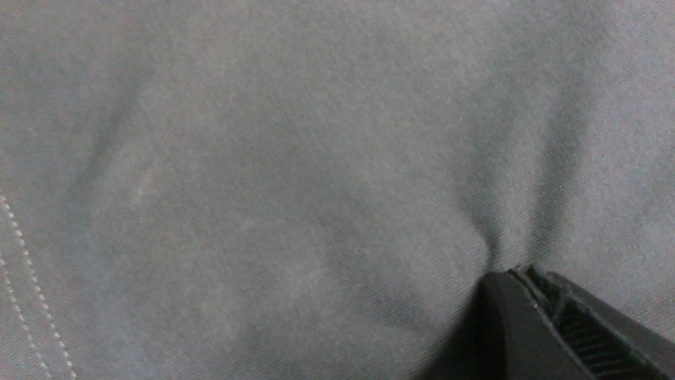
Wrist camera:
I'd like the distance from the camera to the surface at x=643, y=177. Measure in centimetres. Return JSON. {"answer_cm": 12.5}
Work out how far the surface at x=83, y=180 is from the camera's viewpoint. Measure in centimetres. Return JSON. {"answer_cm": 12.5}
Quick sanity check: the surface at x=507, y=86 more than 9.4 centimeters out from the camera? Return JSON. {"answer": true}
